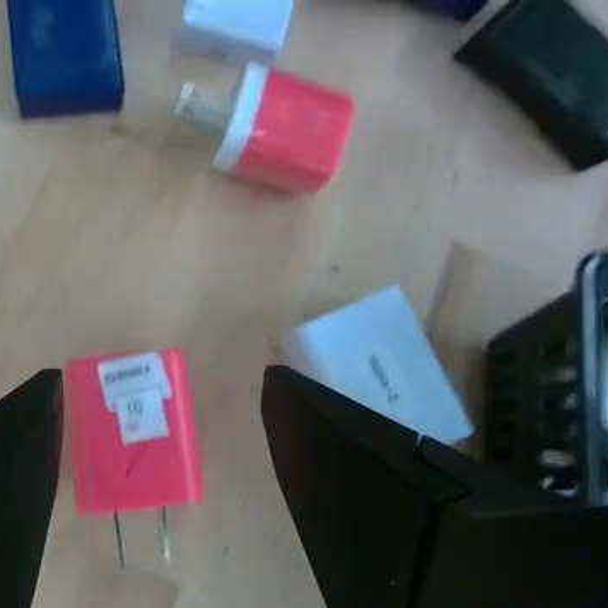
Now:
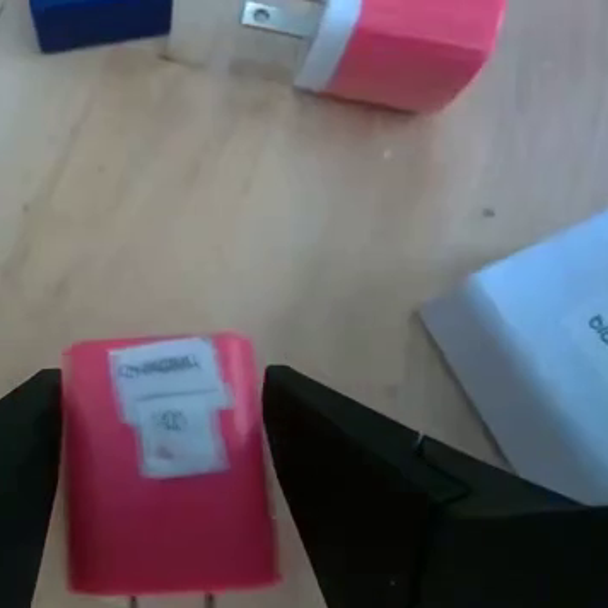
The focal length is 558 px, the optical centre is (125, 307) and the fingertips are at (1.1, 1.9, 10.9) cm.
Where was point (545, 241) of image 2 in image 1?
[352, 305]
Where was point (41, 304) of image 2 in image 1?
[15, 314]
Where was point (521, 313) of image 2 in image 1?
[330, 351]
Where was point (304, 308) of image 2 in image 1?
[202, 329]
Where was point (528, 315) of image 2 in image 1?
[334, 352]
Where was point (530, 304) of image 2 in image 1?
[337, 346]
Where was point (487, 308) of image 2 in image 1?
[309, 347]
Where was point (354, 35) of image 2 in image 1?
[249, 140]
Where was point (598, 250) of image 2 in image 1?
[383, 314]
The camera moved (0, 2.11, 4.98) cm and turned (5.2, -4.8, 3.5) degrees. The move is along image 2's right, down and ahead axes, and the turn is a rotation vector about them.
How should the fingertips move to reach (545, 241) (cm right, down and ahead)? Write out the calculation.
Match in image 1: (352, 305)
Lens distortion: small
With the camera's turn undone = (352, 305) rotated by (-5.2, 4.8, -3.5) degrees = (410, 341)
Parallax in x = 410 - 545 = -135 px
Pixels from centre = 410 - 125 = 285 px
Depth = (focal length · move right - pixels from centre · move ahead) / parallax = (558 · 0 - 285 · 4.98) / (-135) = (0 - 1419.3) / (-135) = -1419.3 / (-135) = 10.5 cm
Right of the camera = (x - centre x) · depth / focal length = (545 - 125) · 10.5 / 558 = 7.9 cm
Down from the camera = (y - centre y) · depth / focal length = (241 - 307) · 10.5 / 558 = -1.2 cm
From the fingertips = (right, down, depth) - fingertips = (7.9, -1.2, 10.5) - (1.1, 1.9, 10.9) = (6.8, -3.1, -0.4) cm
Between the fingers? no
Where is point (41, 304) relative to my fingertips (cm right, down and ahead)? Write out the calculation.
Match in image 1: (15, 314)
Lens distortion: small
With the camera's turn undone = (15, 314) rotated by (-5.2, 4.8, -3.5) degrees = (65, 370)
Parallax in y = 370 - 304 = 66 px
Pixels from centre = 370 - 307 = 63 px
Depth = (focal length · move down - pixels from centre · move ahead) / parallax = (558 · 2.11 - 63 · 4.98) / 66 = (1177.38 - 313.74) / 66 = 863.64 / 66 = 13.1 cm
Right of the camera = (x - centre x) · depth / focal length = (41 - 125) · 13.1 / 558 = -2.0 cm
Down from the camera = (y - centre y) · depth / focal length = (304 - 307) · 13.1 / 558 = -0.1 cm
From the fingertips = (right, down, depth) - fingertips = (-2.0, -0.1, 13.1) - (1.1, 1.9, 10.9) = (-3.1, -2.0, 2.2) cm
Between the fingers? no
